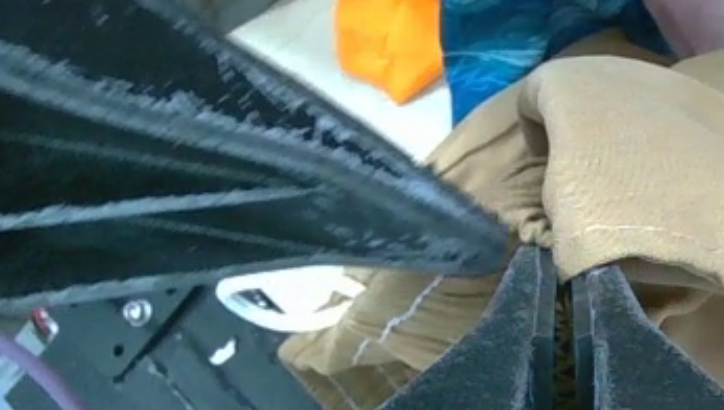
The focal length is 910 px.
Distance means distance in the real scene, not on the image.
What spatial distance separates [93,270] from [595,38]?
312mm

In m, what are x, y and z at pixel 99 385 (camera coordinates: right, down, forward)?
(-0.128, 0.091, 0.506)

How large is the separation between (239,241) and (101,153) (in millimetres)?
27

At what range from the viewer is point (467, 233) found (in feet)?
0.437

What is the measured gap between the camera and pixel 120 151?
0.125 m

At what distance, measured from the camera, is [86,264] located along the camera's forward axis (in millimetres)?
144

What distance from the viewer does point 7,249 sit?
14.3 centimetres

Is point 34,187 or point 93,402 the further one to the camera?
point 93,402

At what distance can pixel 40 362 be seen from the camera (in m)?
0.482

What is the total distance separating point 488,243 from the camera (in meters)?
0.137

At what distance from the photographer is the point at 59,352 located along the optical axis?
51.9 cm

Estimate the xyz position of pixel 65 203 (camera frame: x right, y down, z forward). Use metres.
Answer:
(-0.036, 0.000, 0.125)

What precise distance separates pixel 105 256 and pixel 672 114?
0.093 m

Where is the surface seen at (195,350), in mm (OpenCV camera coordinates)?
(-79, 73, 490)

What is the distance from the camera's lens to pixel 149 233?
145mm

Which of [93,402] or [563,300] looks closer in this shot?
[563,300]

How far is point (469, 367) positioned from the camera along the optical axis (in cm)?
9.4

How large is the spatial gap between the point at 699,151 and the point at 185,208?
80mm

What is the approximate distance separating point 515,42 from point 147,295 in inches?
9.19
